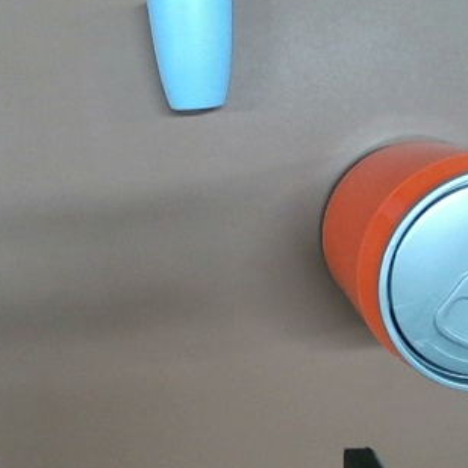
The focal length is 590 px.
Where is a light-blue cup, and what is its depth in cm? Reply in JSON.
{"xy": [188, 12], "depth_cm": 51.0}
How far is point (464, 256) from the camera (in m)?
0.410
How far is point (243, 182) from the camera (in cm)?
61.2
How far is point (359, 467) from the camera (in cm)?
16.0
